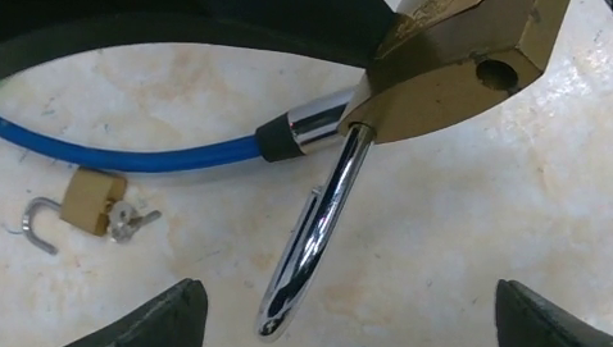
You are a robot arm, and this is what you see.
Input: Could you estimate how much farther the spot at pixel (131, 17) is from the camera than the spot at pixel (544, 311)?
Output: 2.8 cm.
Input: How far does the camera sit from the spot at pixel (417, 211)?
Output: 26.7 cm.
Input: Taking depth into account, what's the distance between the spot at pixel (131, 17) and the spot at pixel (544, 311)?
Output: 11.5 cm.
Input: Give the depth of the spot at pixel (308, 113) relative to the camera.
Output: 27.6 cm.
